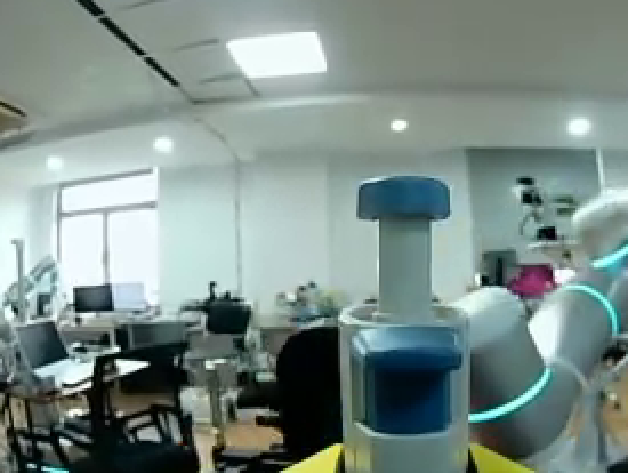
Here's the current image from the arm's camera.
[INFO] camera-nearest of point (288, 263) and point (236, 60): point (236, 60)
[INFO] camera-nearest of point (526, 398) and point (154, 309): point (526, 398)
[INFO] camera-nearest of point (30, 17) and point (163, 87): point (30, 17)
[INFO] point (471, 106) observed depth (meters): 3.98
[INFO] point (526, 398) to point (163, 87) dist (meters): 3.74
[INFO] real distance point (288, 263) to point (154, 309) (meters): 1.69
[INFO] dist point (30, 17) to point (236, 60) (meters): 1.43
